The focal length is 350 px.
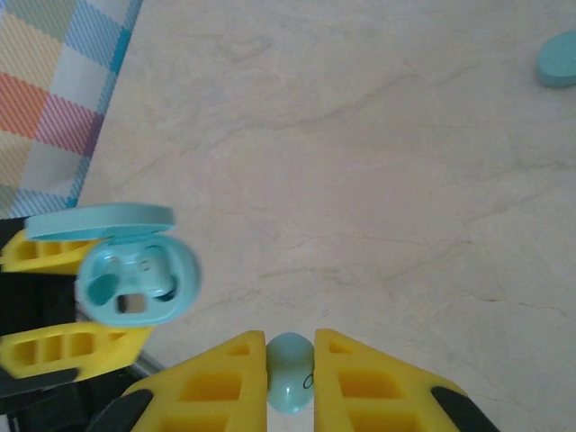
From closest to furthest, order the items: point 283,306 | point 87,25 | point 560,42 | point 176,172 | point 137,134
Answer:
point 560,42, point 283,306, point 176,172, point 137,134, point 87,25

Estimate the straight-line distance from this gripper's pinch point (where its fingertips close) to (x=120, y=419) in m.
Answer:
0.047

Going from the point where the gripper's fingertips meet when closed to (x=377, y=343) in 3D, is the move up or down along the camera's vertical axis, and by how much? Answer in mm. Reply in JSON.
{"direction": "down", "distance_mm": 91}

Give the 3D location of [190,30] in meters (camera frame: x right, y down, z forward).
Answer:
(-0.150, -0.301, 0.564)

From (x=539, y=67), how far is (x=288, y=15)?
30.7cm

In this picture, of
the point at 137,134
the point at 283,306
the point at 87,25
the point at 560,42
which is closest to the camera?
the point at 560,42

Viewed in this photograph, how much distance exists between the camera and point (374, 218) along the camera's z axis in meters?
0.373

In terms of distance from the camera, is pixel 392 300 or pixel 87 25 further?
pixel 87 25

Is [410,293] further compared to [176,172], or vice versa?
[176,172]

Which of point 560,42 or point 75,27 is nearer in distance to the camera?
point 560,42

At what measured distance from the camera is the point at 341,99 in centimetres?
41.3

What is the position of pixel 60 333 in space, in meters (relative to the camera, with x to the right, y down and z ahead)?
(-0.101, 0.052, 0.158)

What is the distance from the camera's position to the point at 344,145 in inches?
15.85

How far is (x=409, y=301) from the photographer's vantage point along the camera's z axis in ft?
1.127

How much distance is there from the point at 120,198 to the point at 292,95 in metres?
0.338

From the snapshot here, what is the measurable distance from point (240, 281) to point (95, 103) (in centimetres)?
49.2

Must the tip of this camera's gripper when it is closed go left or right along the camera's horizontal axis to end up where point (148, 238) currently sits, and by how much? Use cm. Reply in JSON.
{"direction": "left", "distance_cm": 6.2}

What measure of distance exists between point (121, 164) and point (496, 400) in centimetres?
59.6

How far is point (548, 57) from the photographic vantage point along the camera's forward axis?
0.976ft

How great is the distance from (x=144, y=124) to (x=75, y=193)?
23.6 cm

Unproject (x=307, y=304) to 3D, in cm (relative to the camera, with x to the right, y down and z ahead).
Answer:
(2.6, 9.7, 39.5)

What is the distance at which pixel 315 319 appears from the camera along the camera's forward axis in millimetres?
387

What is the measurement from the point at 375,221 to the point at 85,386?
1.349 feet

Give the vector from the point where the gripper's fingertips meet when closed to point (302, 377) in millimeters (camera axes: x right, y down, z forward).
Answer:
(3, 4, -8)

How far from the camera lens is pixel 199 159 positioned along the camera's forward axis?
51.0 cm

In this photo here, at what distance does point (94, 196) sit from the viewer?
620 mm

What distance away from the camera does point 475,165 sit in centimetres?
33.4
